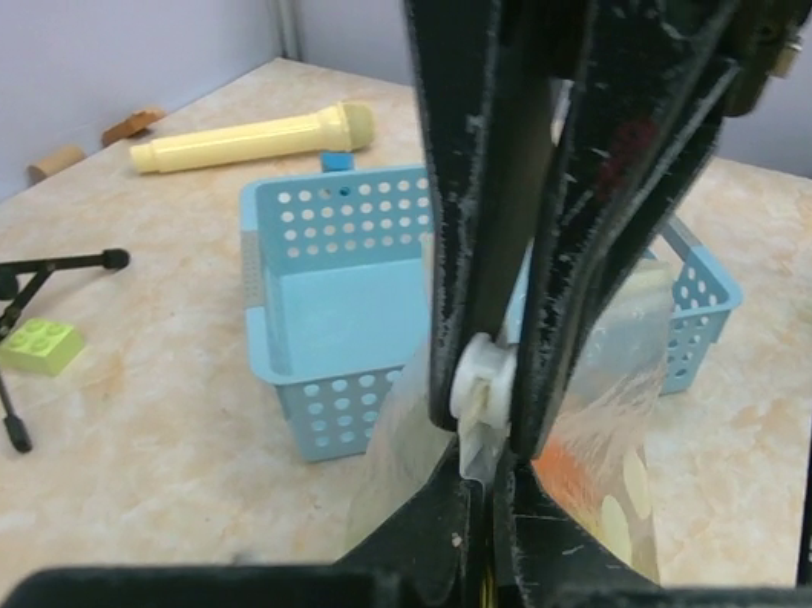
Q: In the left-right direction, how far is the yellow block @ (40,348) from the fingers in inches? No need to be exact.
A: For the yellow block @ (40,348): 12in to the left.
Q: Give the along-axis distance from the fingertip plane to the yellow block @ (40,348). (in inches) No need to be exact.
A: Around 8in to go.
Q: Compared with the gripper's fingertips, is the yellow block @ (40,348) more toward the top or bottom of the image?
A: The yellow block @ (40,348) is nearer the top of the image than the gripper's fingertips.
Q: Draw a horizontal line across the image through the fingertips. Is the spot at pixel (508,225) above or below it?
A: In the image, the spot at pixel (508,225) is above the fingertips.
